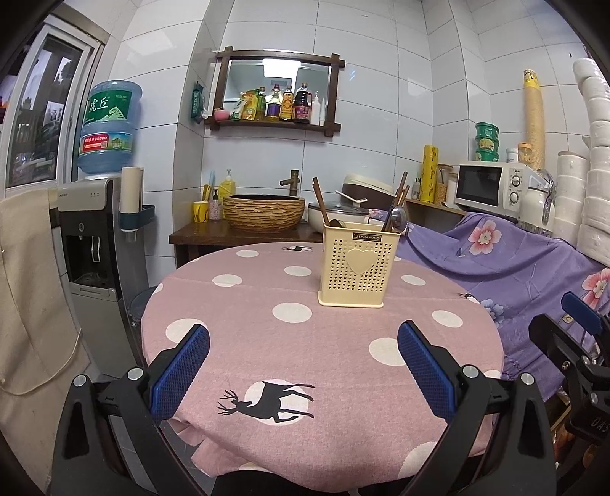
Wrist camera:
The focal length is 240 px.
Measured from the camera, the spot at pixel (145, 87) is sixty-seven centimetres away.
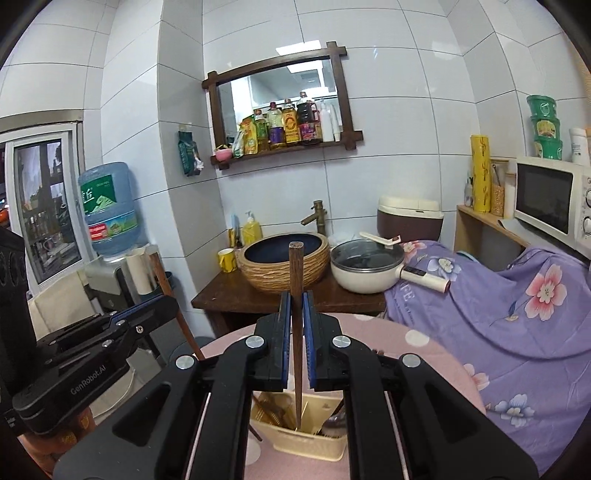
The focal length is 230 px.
Measured from the camera, the spot at pixel (320, 185) is one hundred nine centimetres away.
